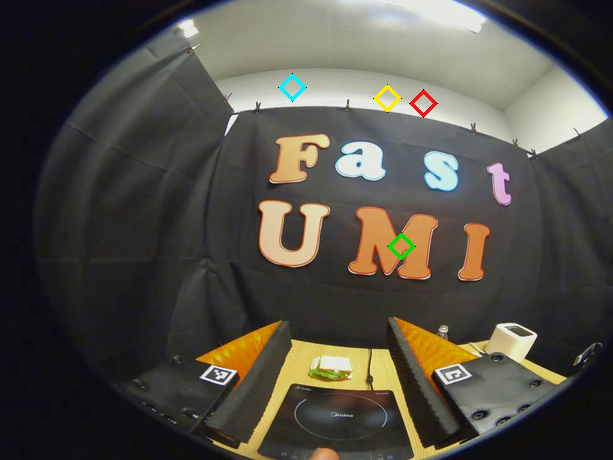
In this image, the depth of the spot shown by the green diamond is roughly seventy-eight centimetres.
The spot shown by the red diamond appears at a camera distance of ninety-five centimetres.
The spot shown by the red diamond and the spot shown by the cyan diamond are ninety-one centimetres apart.
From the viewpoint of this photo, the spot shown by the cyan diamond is one hundred nine centimetres away.
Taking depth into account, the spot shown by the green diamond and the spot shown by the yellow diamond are one hundred ten centimetres apart.
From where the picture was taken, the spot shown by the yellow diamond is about one hundred centimetres away.
